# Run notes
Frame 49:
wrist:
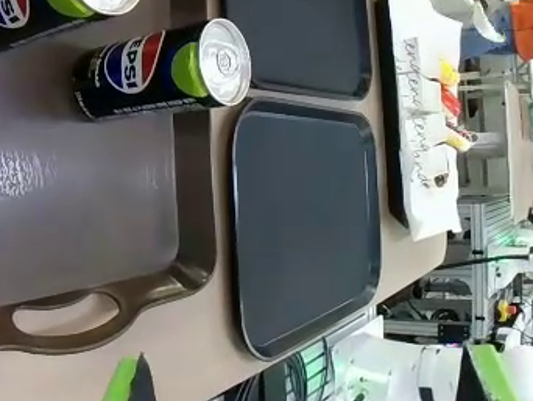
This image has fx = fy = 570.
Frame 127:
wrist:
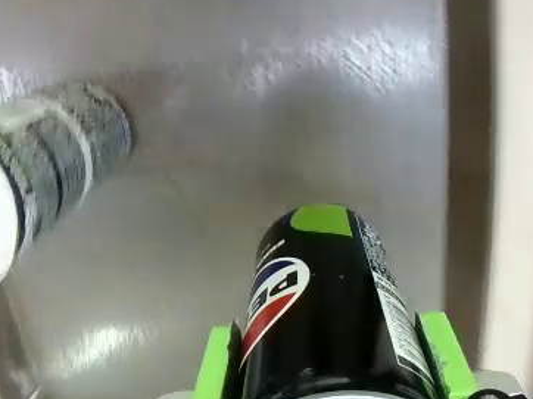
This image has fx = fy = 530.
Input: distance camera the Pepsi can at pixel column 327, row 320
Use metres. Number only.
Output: 0.123
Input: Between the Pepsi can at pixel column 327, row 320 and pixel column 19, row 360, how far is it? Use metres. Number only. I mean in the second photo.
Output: 0.261
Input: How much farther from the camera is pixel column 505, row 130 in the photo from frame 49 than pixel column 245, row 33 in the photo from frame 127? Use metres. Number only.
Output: 2.235
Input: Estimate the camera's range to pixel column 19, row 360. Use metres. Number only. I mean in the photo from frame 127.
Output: 0.305
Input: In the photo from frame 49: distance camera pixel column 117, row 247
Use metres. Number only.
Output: 0.402
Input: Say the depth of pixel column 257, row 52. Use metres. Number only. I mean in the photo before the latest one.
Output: 0.564
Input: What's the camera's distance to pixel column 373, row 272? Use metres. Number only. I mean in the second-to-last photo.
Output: 0.787
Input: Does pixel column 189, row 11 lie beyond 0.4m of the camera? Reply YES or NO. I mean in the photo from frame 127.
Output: NO
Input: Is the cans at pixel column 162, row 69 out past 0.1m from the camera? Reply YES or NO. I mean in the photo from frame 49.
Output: YES
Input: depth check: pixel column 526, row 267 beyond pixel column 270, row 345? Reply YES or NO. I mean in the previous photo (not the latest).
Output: YES
